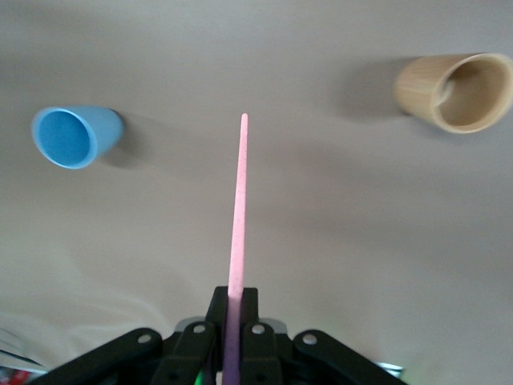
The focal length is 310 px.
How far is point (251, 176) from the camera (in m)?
0.510
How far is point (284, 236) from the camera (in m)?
0.550
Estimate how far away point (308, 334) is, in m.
0.111
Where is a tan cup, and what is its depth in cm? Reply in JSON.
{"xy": [460, 92], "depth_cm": 40.7}
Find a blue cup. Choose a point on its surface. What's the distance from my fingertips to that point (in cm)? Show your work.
Where the fingertips would meet: pixel (238, 306), depth ≈ 16.4 cm
Blue cup: pixel (72, 135), depth ≈ 45.1 cm
Ahead = object depth − fingertip depth = 45.1 − 16.4 = 28.7 cm
Right of the fingertips ≈ -26.2 cm
Down from the fingertips ≈ -14.4 cm
Total distance = √(ahead² + right² + down²) = √(28.7² + (-26.2)² + (-14.4)²) = 41.4 cm
